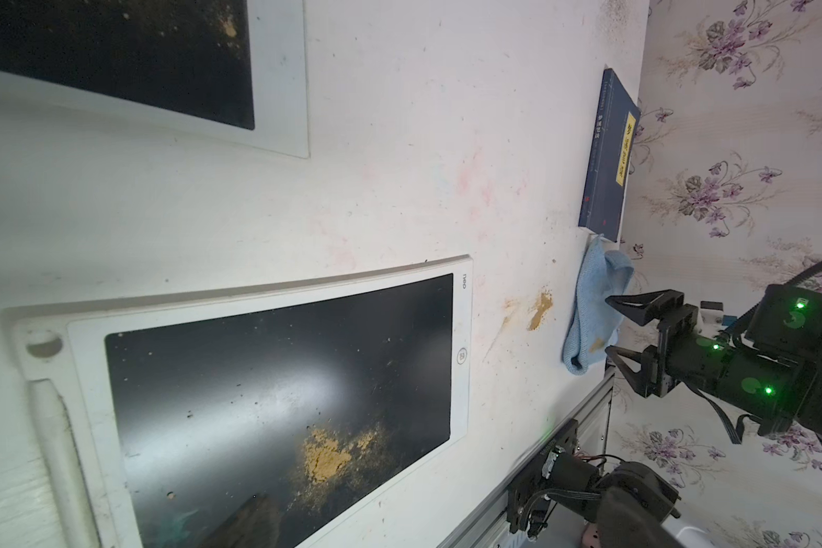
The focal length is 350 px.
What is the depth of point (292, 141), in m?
0.173
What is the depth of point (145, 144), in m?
0.134
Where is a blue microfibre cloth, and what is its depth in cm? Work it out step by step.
Location: (604, 275)
Edges: (582, 374), (611, 250)
Size in pixels = √((611 - 582)² + (374 - 250)²) = 127 px
Actual size ≈ 17.4 cm
Distance = focal length · actual size / size in pixels = 350 · 17.4 / 127 = 48.0 cm
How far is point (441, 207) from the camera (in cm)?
26.2
